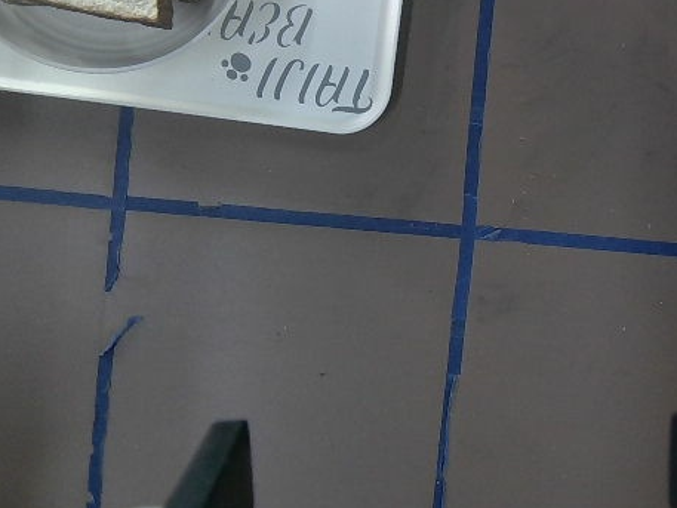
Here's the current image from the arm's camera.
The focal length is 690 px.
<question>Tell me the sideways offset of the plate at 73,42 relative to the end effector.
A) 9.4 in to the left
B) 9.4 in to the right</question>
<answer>A)</answer>
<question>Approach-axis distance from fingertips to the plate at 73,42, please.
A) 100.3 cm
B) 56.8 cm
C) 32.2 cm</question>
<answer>C)</answer>
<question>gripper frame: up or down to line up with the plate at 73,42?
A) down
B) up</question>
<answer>B)</answer>
